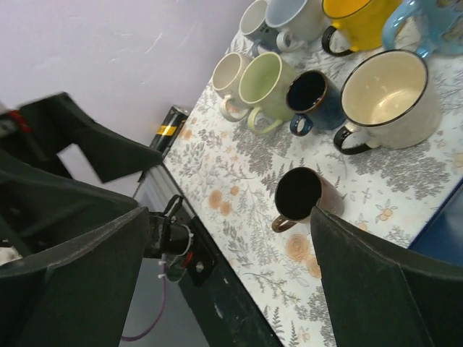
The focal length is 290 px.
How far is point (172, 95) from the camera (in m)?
0.747
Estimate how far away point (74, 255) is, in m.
0.083
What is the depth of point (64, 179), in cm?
19.7
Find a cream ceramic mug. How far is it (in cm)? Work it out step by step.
Pixel: (227, 74)
Opposite edges: (230, 121), (231, 53)
Size in the image = √((231 − 230)² + (121 − 53)²) = 68 px
Physical size ≈ 12.6 cm
Distance = focal length × physical size ÷ size in the image = 290 × 12.6 ÷ 68 = 53.7 cm
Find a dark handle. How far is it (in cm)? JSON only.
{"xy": [330, 30], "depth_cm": 38.2}
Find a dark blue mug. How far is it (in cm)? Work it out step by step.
Pixel: (312, 95)
Opposite edges: (307, 71), (319, 129)
Size in the image = √((319 − 307)² + (129 − 71)²) = 59 px
Physical size ≈ 8.3 cm
Distance = focal length × physical size ÷ size in the image = 290 × 8.3 ÷ 59 = 40.8 cm
